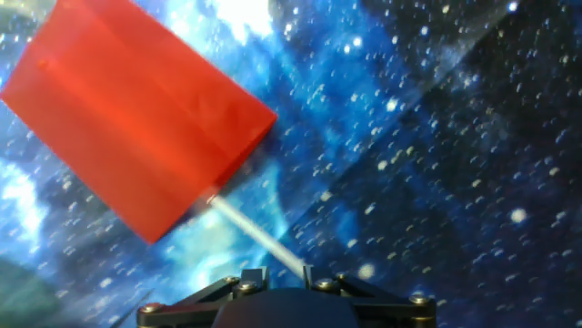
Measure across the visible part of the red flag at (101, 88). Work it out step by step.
Actual size ≈ 15.8 cm
Endpoints: (37, 35), (220, 185)
Size in the image = sqrt((220 - 37)^2 + (185 - 35)^2) = 237 px
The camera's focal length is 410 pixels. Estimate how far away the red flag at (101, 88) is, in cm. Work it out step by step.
Distance = focal length * actual size / size in the image = 410 * 15.8 / 237 = 27.3 cm
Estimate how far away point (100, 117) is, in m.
0.277
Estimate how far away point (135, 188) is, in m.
0.276
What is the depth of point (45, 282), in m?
0.272
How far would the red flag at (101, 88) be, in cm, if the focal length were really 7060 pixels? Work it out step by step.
Distance = focal length * actual size / size in the image = 7060 * 15.8 / 237 = 470.7 cm
